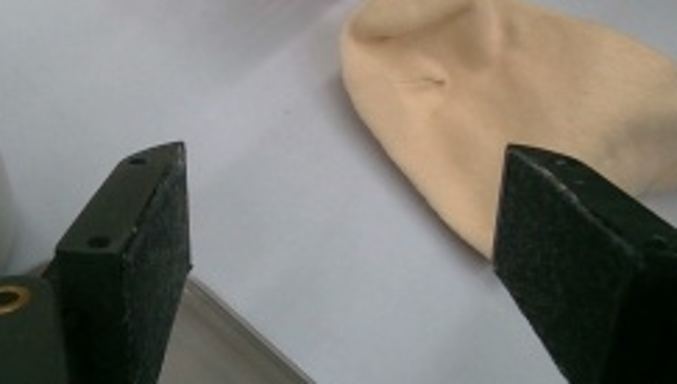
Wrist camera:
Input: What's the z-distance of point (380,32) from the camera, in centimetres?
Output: 20.2 centimetres
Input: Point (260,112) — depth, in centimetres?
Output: 20.0 centimetres
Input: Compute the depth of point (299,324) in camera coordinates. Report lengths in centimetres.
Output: 17.2 centimetres
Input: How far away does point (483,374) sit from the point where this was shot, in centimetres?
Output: 18.0 centimetres
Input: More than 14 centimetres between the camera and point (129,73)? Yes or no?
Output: yes
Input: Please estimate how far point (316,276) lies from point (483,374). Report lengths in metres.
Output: 0.056 metres
